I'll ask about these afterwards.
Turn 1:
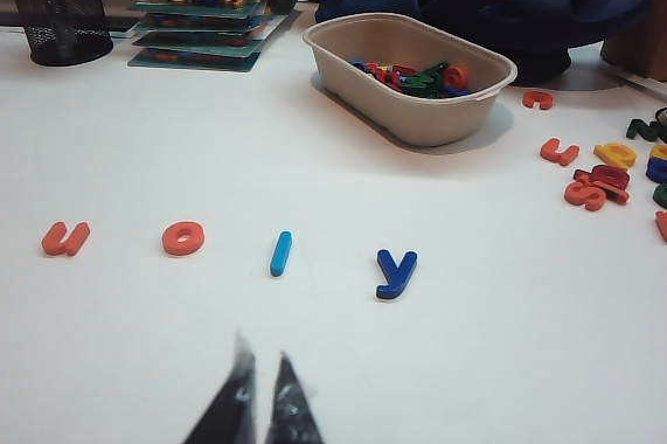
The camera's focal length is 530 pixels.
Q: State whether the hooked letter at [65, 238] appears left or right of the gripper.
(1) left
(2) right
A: (1) left
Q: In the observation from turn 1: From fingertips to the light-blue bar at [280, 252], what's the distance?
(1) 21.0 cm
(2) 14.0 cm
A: (1) 21.0 cm
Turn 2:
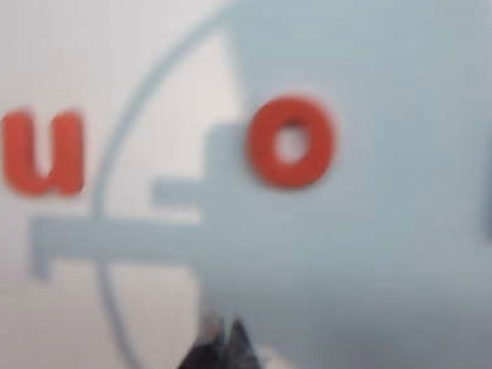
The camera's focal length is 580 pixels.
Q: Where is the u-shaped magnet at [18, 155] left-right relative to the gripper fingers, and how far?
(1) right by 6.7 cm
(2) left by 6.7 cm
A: (2) left by 6.7 cm
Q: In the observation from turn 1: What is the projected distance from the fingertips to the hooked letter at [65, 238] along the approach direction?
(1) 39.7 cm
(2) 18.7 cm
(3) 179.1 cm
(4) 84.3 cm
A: (2) 18.7 cm
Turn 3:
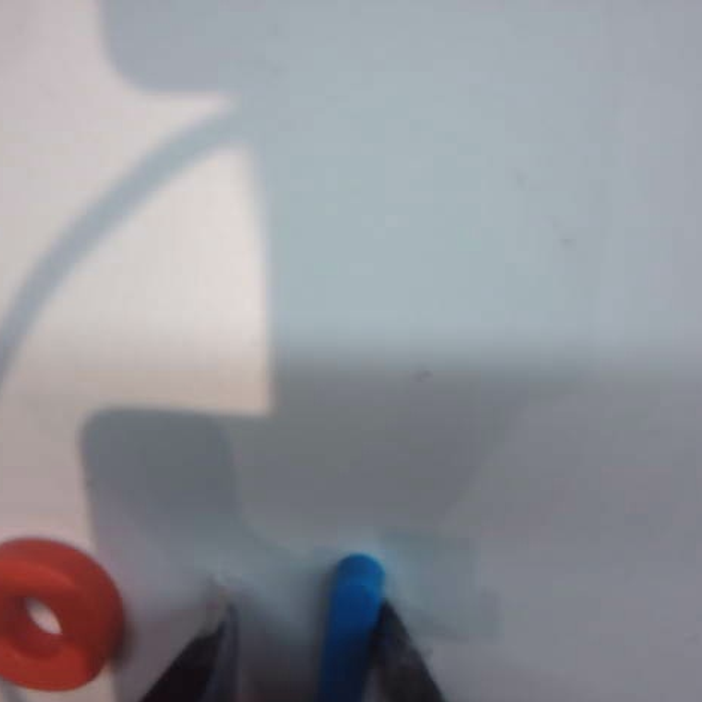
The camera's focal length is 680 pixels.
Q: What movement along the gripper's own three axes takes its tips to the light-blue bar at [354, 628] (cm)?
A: right by 0.7 cm, down by 0.2 cm, forward by 0.0 cm
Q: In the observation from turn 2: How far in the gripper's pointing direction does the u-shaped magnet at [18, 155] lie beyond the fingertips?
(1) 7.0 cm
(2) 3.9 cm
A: (1) 7.0 cm
